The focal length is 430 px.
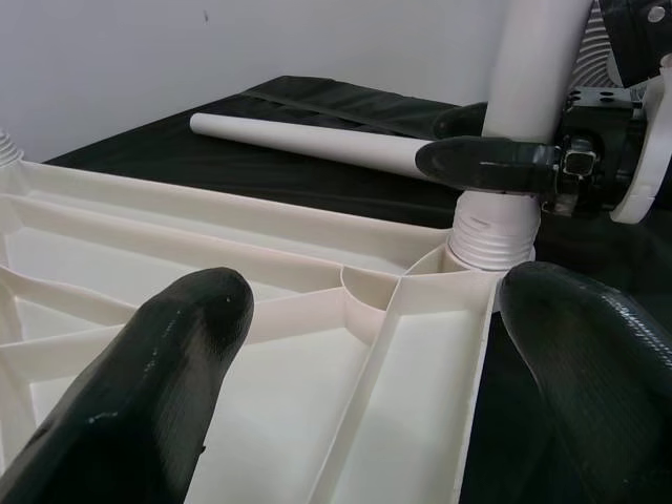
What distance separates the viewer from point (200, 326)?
7.4 cm

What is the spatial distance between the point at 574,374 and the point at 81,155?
0.53 meters

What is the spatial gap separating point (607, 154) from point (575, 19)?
60 millimetres

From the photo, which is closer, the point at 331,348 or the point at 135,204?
the point at 331,348

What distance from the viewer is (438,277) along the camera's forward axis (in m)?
0.23

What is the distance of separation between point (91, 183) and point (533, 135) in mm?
351

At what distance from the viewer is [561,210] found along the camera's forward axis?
0.696ft

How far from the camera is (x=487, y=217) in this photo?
9.13 inches

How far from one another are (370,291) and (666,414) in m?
0.19

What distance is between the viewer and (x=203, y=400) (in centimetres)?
7.4

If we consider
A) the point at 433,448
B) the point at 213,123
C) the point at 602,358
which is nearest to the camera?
the point at 602,358

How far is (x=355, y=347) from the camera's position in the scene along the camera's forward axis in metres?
0.23

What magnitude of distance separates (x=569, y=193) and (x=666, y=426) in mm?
165

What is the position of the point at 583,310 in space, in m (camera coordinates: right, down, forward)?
(0.043, 0.010, 0.074)

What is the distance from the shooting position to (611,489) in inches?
2.55

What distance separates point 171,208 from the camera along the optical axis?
349mm

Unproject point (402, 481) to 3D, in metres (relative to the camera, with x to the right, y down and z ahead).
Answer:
(0.025, 0.090, 0.163)

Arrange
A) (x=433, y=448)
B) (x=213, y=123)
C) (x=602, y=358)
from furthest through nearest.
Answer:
(x=213, y=123) > (x=433, y=448) > (x=602, y=358)

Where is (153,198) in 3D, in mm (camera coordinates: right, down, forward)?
(-156, -44, 353)

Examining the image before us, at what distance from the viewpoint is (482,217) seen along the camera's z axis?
0.768ft

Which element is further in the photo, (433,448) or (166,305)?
(433,448)
